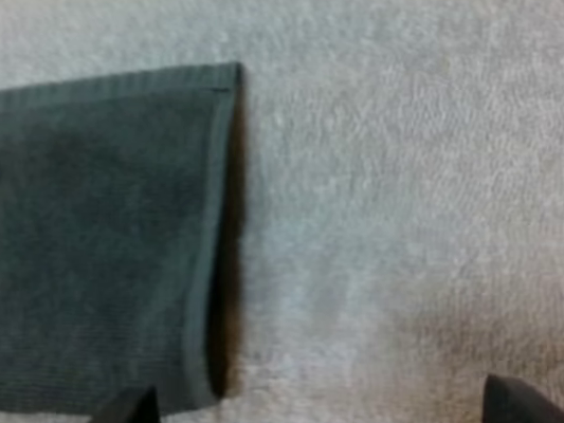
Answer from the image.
- How far is point (343,195) from me, looking through this camera (inches)? Answer in JSON.
- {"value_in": 9.3}
- What's the camera depth reading for point (126,144) (inches)? Answer in JSON.
- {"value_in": 10.6}
- farther from camera: point (444,351) or point (329,11)? Answer in JSON.
- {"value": "point (329,11)"}
